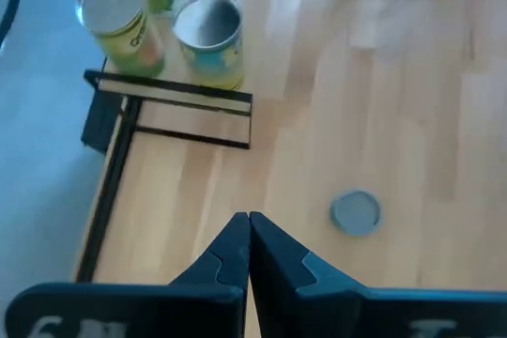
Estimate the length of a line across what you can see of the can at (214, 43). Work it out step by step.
True span ≈ 5.9 cm
Edges: (180, 45), (241, 43)
Apparent span = √((241 − 180)² + (45 − 43)²) = 61 px
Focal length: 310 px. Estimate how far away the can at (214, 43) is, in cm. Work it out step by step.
Distance = focal length × true span ÷ apparent span = 310 × 5.9 ÷ 61 = 30.0 cm
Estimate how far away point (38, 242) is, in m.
1.360
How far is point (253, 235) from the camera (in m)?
0.087
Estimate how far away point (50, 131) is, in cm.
148.2
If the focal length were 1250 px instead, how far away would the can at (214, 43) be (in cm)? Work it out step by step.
Distance = focal length × true span ÷ apparent span = 1250 × 5.9 ÷ 61 = 120.9 cm
